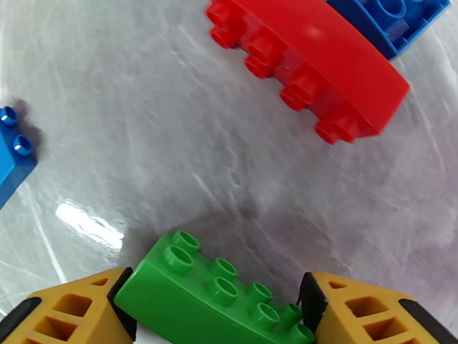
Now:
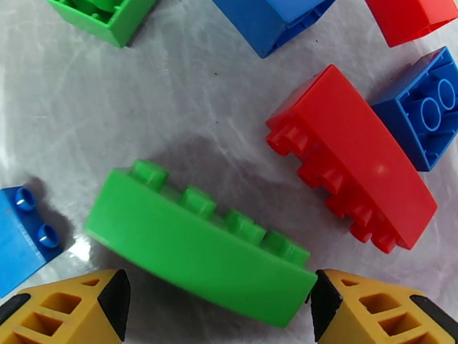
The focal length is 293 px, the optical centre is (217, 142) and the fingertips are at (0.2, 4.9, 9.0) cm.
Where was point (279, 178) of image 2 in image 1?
[231, 75]
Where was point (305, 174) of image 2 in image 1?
[251, 63]
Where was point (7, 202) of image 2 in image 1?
out of view
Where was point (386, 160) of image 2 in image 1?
[321, 25]
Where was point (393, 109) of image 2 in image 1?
out of view
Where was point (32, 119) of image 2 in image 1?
[22, 54]
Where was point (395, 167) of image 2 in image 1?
[335, 33]
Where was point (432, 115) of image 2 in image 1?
[394, 3]
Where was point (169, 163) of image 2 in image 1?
[126, 69]
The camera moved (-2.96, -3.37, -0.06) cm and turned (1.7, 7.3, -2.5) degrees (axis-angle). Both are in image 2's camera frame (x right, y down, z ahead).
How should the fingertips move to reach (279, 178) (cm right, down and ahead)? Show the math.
Match in image 1: (231, 75)
Lens distortion: small
With the camera's turn undone = (231, 75) rotated by (-1.7, -7.3, 2.5) degrees = (196, 84)
Shift in y = 84 - 178 = -94 px
Pixels from centre = 84 - 142 = -58 px
Depth = (focal length * move down - pixels from centre * move ahead) / shift = (293 * (-3.37) - (-58) * (-0.06)) / (-94) = (-987.41 - 3.48) / (-94) = -990.89 / (-94) = 10.5 cm
Right of the camera = (x - centre x) * depth / focal length = (279 - 217) * 10.5 / 293 = 2.2 cm
Down from the camera = (y - centre y) * depth / focal length = (178 - 142) * 10.5 / 293 = 1.3 cm
Offset = (right, down, depth) - fingertips = (2.2, 1.3, 10.5) - (0.2, 4.9, 9.0) = (2.0, -3.6, 1.5) cm
Would closing now pinch that exact spot? no
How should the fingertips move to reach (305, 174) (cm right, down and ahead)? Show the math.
Match in image 1: (251, 63)
Lens distortion: small
With the camera's turn undone = (251, 63) rotated by (-1.7, -7.3, 2.5) degrees = (217, 74)
Shift in y = 74 - 174 = -100 px
Pixels from centre = 74 - 142 = -68 px
Depth = (focal length * move down - pixels from centre * move ahead) / shift = (293 * (-3.37) - (-68) * (-0.06)) / (-100) = (-987.41 - 4.08) / (-100) = -991.49 / (-100) = 9.9 cm
Right of the camera = (x - centre x) * depth / focal length = (305 - 217) * 9.9 / 293 = 3.0 cm
Down from the camera = (y - centre y) * depth / focal length = (174 - 142) * 9.9 / 293 = 1.1 cm
Offset = (right, down, depth) - fingertips = (3.0, 1.1, 9.9) - (0.2, 4.9, 9.0) = (2.8, -3.8, 0.9) cm
Would closing now pinch that exact spot? no
